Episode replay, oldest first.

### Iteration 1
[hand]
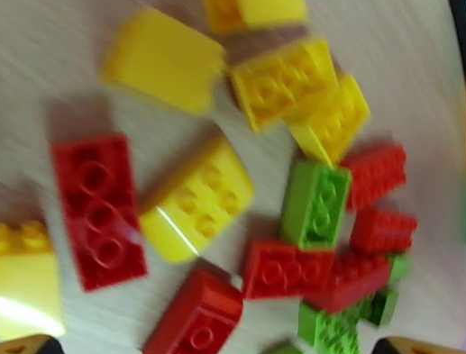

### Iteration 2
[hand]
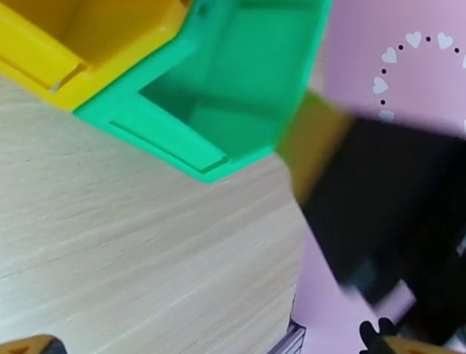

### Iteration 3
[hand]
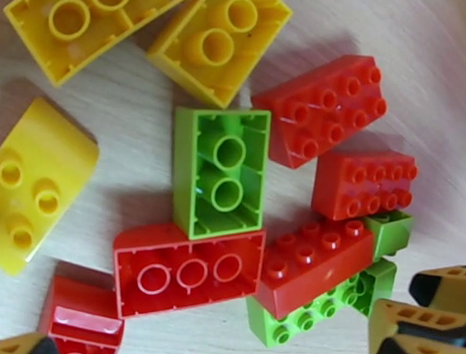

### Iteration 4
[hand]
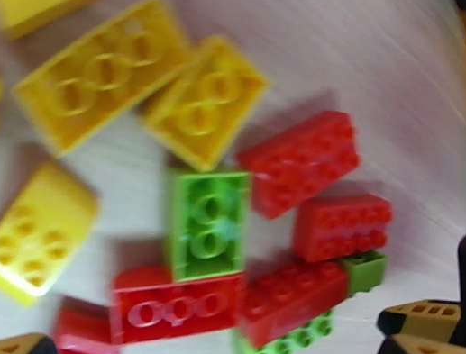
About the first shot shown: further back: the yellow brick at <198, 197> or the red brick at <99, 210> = yellow brick
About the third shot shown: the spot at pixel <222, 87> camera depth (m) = 0.132

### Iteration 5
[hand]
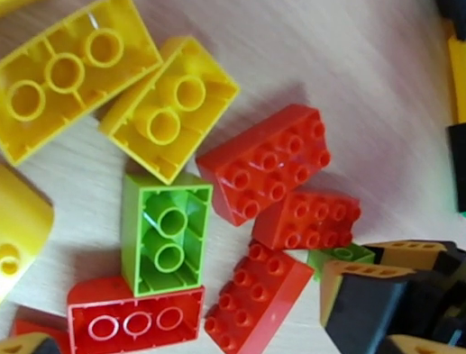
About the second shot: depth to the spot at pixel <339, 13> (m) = 0.503

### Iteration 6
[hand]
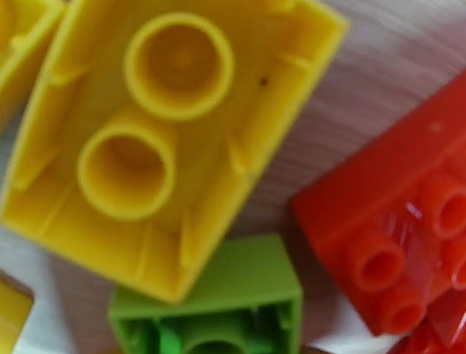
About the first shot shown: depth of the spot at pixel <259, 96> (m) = 0.178
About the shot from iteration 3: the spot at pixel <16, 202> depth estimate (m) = 0.109
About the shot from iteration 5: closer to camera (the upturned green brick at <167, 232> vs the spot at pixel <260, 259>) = upturned green brick at <167, 232>
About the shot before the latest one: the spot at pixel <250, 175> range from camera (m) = 0.167
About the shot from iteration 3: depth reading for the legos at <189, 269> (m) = 0.150
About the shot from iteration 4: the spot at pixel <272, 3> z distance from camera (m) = 0.177
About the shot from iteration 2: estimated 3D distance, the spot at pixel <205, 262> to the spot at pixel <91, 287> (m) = 0.124
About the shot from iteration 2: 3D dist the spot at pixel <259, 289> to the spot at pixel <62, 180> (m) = 0.306
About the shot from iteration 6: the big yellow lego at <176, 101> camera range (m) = 0.050
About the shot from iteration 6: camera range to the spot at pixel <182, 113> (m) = 0.046
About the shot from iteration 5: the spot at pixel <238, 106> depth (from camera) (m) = 0.178
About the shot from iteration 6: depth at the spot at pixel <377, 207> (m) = 0.059
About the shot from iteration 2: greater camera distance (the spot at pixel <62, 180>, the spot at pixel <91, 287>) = spot at pixel <91, 287>
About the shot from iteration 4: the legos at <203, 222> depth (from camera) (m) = 0.161
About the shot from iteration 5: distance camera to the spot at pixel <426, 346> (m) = 0.081
